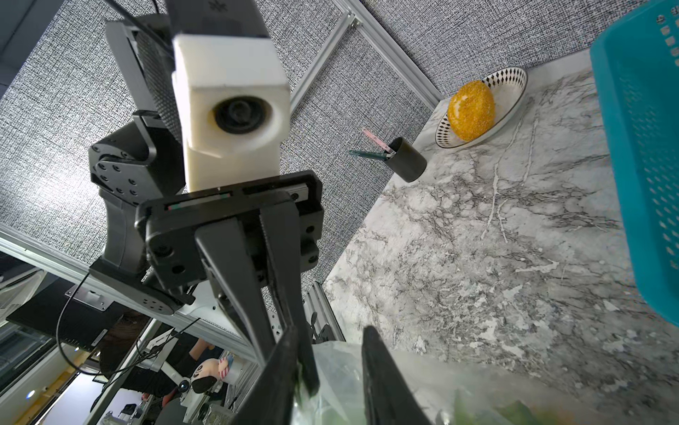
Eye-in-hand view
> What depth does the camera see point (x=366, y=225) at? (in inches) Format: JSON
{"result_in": 30.4}
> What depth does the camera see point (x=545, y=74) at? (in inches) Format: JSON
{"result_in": 19.3}
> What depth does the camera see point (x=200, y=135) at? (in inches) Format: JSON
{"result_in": 3.1}
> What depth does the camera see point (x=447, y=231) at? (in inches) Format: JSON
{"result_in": 19.0}
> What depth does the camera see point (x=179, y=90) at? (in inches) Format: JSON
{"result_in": 3.0}
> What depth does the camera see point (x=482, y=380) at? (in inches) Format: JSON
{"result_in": 11.9}
